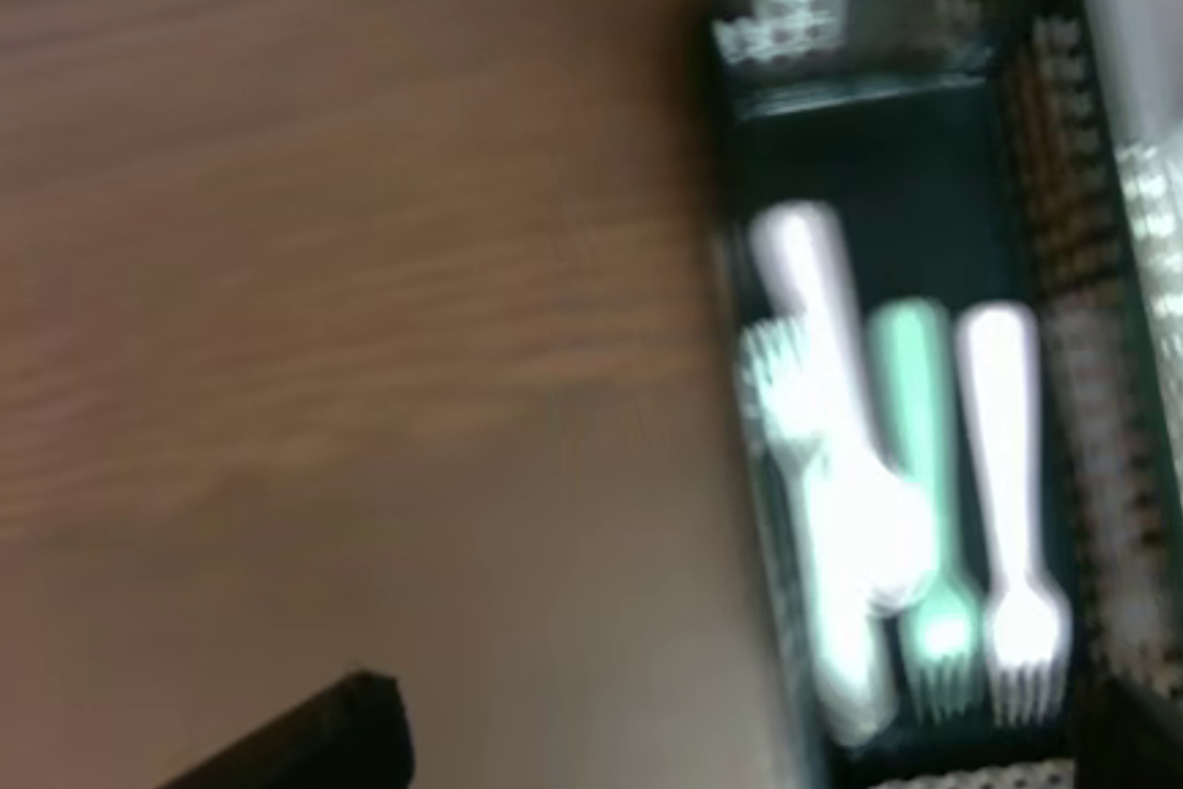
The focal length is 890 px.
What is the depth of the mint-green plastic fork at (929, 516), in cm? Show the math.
Actual size ≈ 15.9 cm
Opposite edges: (908, 303), (950, 717)
Size in the image = √((950 − 908)² + (717 − 303)²) = 416 px
Distance from the camera = focal length × actual size / size in the image = 890 × 15.9 / 416 = 34.0 cm
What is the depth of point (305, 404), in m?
0.361
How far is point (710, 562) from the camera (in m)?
0.352
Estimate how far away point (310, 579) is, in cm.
35.8
